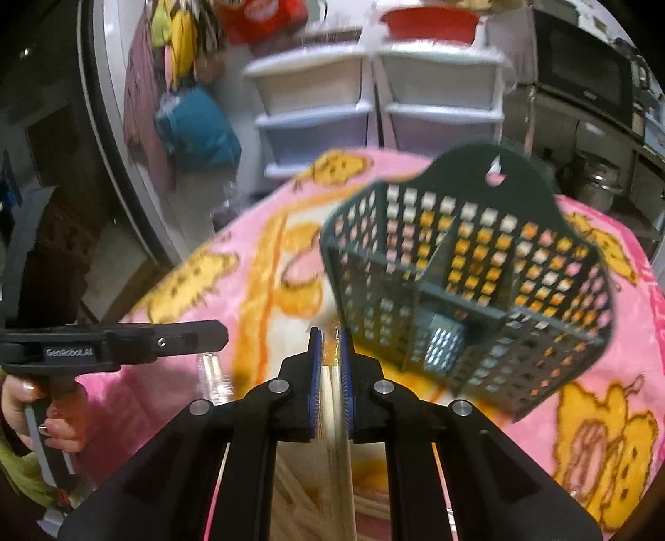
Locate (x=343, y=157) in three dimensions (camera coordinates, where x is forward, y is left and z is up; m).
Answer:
(0.565, -0.034, 0.278)

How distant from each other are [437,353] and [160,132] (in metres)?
1.01

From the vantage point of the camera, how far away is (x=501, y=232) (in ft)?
0.47

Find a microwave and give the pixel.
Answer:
(582, 75)

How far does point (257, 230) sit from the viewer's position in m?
0.39

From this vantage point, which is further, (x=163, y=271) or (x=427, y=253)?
(x=163, y=271)

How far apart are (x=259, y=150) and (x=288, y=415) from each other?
111.8 centimetres

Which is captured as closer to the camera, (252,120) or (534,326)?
(534,326)

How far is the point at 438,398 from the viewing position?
167 mm

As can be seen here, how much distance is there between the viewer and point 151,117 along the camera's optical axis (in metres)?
0.76

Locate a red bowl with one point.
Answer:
[428,21]

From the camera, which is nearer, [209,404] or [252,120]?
[209,404]

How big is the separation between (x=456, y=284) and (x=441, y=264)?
0.05 m

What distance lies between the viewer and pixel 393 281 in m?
0.14

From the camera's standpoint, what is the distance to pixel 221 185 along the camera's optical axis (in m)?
1.06

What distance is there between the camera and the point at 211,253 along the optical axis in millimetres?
365

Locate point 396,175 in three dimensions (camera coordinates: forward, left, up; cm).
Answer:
(47.2, -13.4, 19.7)

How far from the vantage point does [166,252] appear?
1338mm

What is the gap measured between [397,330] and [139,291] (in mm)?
1692
